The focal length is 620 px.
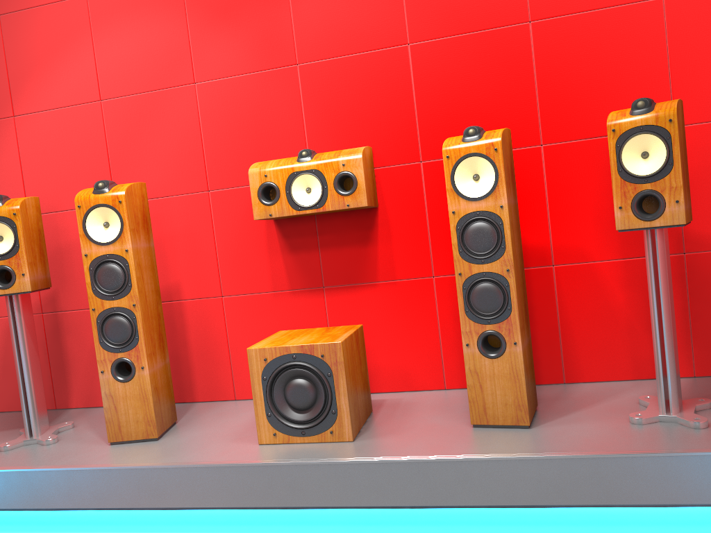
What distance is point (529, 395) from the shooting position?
214 centimetres

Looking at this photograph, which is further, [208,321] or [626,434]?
[208,321]

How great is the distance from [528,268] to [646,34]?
3.36 ft

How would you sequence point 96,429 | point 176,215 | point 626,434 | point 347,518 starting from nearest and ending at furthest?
point 626,434, point 347,518, point 96,429, point 176,215

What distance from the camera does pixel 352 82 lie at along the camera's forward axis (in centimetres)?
269

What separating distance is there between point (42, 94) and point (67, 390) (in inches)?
58.6

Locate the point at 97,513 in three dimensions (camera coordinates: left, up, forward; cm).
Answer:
(102, -97, 243)

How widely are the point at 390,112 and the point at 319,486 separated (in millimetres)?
1551

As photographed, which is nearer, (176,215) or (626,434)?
(626,434)

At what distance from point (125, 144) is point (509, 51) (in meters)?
1.82

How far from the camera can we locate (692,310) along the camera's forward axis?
2.45 meters

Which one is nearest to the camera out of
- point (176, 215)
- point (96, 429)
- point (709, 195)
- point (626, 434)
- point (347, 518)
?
point (626, 434)

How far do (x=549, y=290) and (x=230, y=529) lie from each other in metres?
1.55

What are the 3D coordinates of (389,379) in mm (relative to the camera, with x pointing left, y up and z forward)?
(-154, -505, 2757)

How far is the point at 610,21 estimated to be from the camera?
2.43 metres

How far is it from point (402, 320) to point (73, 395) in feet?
5.72

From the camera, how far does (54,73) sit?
3012mm

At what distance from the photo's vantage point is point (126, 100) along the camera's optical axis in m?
2.94

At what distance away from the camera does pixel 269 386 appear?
222 centimetres

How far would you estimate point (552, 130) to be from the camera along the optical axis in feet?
8.25

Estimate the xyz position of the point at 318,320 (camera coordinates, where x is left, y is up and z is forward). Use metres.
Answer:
(0.17, -0.25, 2.81)

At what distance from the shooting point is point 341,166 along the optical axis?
8.17 ft

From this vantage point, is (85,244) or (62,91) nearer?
(85,244)
